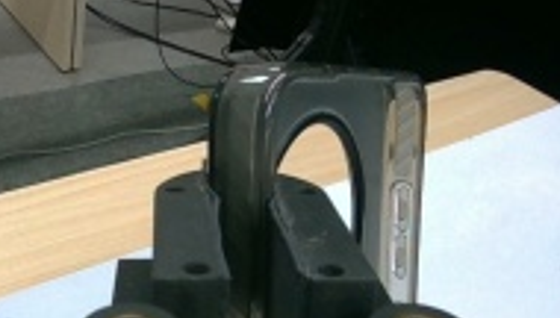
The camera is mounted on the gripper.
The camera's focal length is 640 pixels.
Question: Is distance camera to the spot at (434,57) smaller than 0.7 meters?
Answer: Nope.

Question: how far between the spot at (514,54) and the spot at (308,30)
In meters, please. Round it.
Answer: 0.5

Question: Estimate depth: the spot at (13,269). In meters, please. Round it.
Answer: 0.3

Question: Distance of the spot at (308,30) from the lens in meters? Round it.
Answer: 1.6

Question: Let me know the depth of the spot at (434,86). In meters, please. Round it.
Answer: 0.7

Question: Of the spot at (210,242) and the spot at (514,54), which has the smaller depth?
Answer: spot at (210,242)

